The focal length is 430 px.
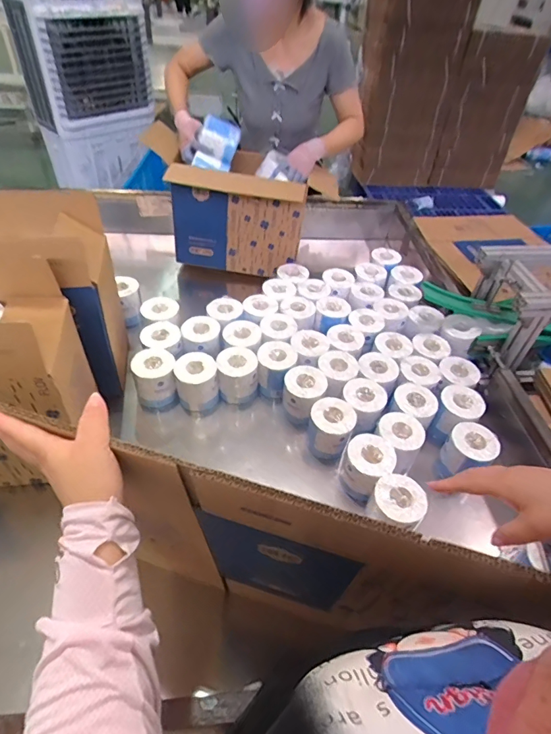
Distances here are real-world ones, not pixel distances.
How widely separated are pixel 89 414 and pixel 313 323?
36.42 inches

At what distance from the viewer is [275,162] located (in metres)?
1.34

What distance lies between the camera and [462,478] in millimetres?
446

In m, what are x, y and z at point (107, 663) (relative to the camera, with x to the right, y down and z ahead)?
(-0.118, 0.208, 0.300)

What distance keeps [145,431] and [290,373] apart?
367 millimetres

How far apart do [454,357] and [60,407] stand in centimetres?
96.3

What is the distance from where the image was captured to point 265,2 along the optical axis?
113.1cm

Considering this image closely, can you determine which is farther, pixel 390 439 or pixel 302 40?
pixel 302 40

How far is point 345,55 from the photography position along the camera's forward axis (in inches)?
45.82

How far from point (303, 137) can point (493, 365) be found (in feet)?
3.09

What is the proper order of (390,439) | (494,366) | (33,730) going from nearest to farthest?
(33,730) < (390,439) < (494,366)

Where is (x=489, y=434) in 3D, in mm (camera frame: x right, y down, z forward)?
(479, 151, 959)

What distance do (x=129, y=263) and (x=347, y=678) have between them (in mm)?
1753

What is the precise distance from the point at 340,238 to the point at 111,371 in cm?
130.4

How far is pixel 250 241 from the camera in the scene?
1401mm

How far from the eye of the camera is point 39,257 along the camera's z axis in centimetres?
73.3

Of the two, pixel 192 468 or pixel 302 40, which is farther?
pixel 302 40

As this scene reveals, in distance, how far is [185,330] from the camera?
1.11 metres

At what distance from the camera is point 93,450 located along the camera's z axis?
35.7cm

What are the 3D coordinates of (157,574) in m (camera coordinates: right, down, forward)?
(-0.240, 0.424, 0.873)

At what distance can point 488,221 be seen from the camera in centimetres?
214.6

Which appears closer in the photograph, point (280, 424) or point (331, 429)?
point (331, 429)

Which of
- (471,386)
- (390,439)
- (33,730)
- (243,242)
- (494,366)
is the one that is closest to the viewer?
(33,730)
